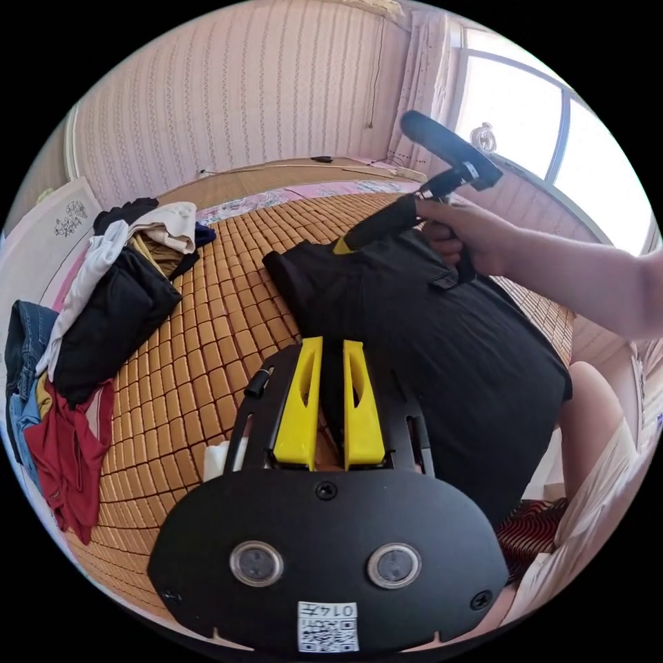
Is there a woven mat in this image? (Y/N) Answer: Y
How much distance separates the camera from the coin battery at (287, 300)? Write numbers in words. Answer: Not visible
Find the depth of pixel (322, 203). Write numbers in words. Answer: Fifty-nine centimetres
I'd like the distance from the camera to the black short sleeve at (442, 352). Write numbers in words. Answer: Twenty-eight centimetres
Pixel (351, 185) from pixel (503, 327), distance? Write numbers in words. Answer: Eighty-eight centimetres
